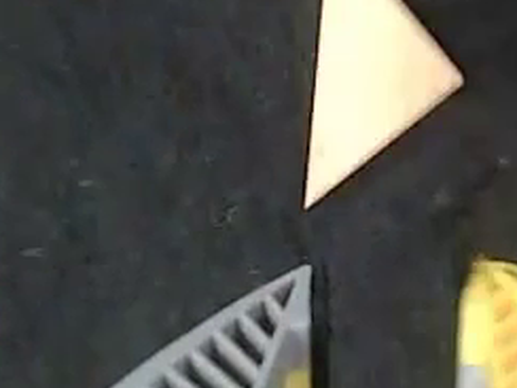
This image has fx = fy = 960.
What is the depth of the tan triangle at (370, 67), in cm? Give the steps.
Physical size ≈ 2.4 cm
Endpoints: (315, 63), (461, 75)
Apparent size = √((461 − 315)² + (75 − 63)²) = 146 px
Depth = focal length × physical size / apparent size = 960 × 2.4 / 146 = 15.8 cm
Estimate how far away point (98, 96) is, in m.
0.170
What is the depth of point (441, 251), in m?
0.168
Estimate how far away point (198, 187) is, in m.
0.171
